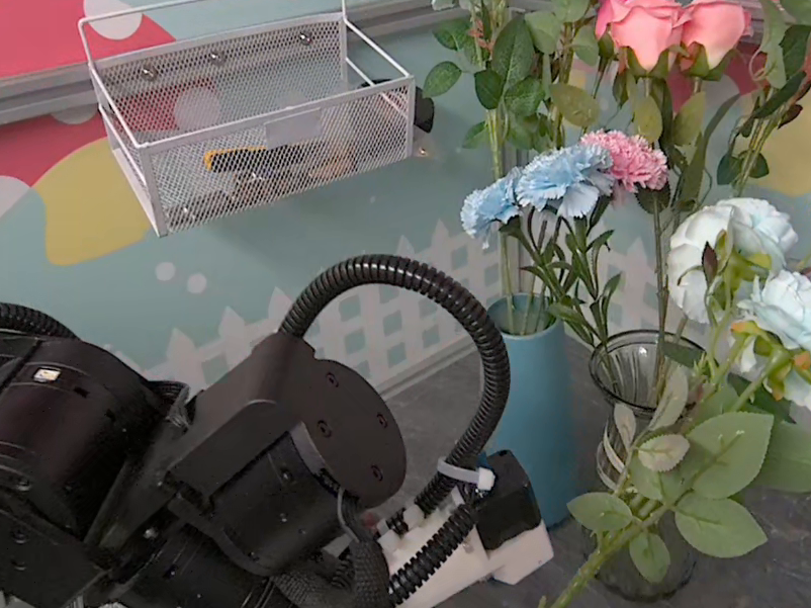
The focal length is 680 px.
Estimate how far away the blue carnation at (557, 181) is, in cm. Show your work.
Actual span ≈ 7.2 cm
Edges: (517, 181), (612, 181)
Apparent span = 612 − 517 = 95 px
Distance = focal length × actual span / apparent span = 680 × 7.2 / 95 = 51.5 cm
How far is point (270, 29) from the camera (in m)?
0.66
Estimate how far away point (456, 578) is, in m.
0.30
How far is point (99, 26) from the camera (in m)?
0.60
